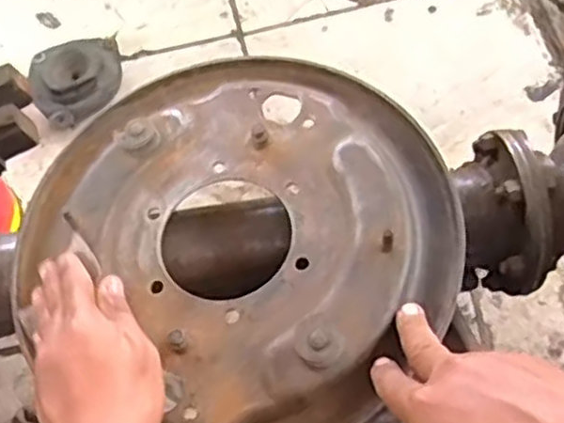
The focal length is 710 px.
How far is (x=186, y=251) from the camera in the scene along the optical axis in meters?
0.516

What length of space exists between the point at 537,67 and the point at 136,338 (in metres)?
0.736

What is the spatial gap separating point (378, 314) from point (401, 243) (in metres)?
0.052

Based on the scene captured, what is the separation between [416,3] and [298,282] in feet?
2.209

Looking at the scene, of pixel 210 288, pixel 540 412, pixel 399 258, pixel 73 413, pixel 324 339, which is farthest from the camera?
pixel 210 288

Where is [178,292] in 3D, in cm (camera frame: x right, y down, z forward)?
(-7.0, 5.5, 46.8)

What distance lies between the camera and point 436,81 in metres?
0.984

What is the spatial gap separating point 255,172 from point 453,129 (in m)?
0.521

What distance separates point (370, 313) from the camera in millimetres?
435

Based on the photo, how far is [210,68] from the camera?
22.22 inches

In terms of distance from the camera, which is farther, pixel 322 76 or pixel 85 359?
pixel 322 76

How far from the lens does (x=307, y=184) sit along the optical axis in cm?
49.2

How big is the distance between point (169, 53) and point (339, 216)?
0.617 meters

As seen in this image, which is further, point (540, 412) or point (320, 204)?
point (320, 204)

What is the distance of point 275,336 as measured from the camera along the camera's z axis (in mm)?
442

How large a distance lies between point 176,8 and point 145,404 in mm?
770

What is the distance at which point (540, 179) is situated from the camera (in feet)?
1.606

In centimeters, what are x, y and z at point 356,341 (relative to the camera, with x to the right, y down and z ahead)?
(4.4, 7.9, 42.7)

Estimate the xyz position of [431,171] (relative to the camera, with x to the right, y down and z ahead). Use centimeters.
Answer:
(10.1, -2.6, 49.1)

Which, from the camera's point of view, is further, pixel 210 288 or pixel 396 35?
pixel 396 35

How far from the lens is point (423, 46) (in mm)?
1003

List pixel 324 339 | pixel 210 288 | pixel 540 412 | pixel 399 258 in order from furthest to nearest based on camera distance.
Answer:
pixel 210 288, pixel 399 258, pixel 324 339, pixel 540 412

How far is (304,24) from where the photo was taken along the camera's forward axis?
3.323 feet
